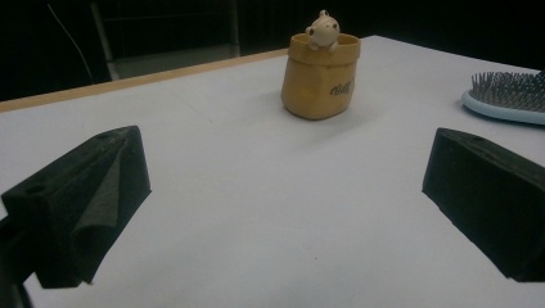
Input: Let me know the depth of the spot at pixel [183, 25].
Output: approx. 1.642 m
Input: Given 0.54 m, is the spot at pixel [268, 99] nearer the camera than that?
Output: yes
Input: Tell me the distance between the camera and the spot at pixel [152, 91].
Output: approx. 0.367 m
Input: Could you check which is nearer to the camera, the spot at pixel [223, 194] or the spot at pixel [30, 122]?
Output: the spot at pixel [223, 194]
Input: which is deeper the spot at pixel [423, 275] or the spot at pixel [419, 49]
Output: the spot at pixel [419, 49]
